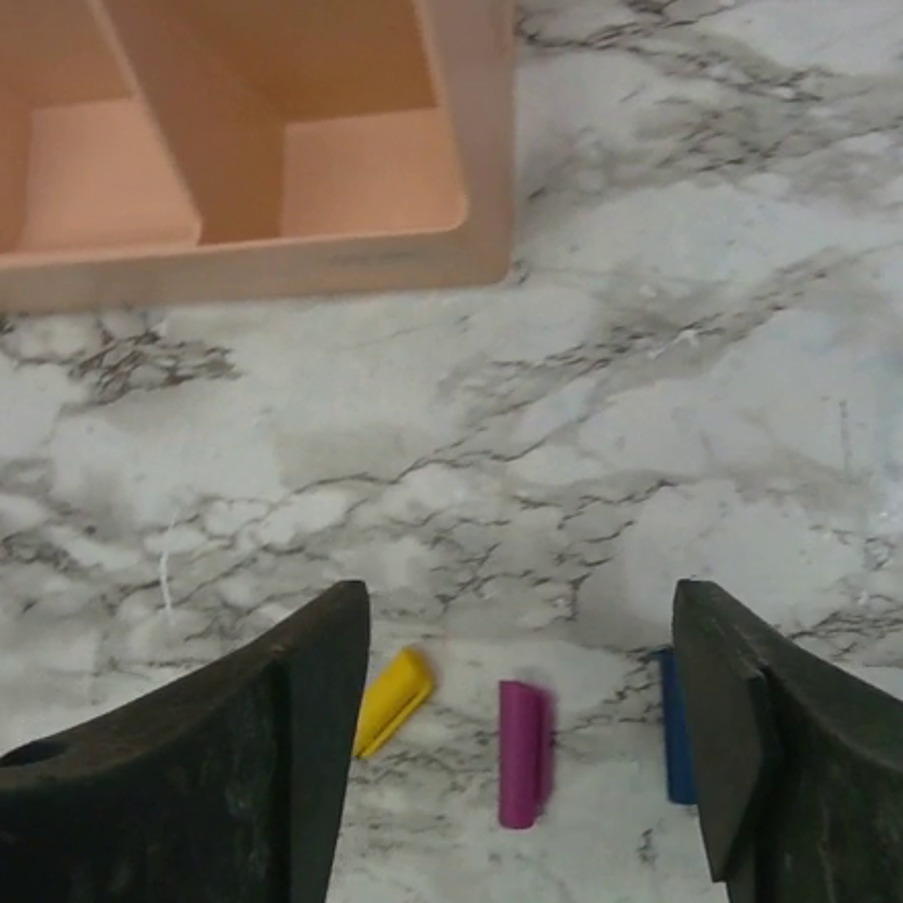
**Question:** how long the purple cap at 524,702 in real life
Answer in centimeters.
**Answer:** I'd guess 4.1 cm.

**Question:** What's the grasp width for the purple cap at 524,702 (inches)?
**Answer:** About 0.6 in.

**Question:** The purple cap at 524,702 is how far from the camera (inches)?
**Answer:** Its depth is about 9.2 in.

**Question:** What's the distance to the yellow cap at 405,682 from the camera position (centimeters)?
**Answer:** That's 24.1 cm.

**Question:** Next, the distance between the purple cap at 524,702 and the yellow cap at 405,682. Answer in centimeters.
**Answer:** Around 3.7 cm.

